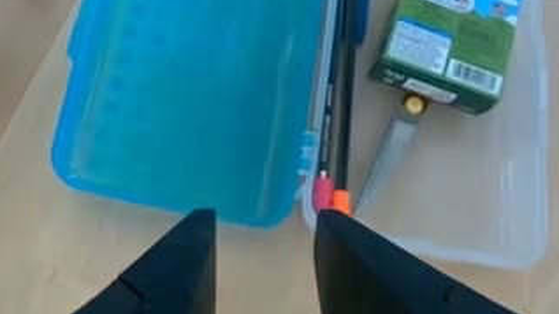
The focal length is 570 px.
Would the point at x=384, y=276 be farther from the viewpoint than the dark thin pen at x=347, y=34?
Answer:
No
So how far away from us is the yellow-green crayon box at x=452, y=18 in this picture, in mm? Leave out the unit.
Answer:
352
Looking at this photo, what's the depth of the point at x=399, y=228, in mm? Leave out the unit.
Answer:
349
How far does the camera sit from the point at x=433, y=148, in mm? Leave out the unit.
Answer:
369
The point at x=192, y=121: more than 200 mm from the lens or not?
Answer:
Yes
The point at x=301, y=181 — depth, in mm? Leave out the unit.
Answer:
329
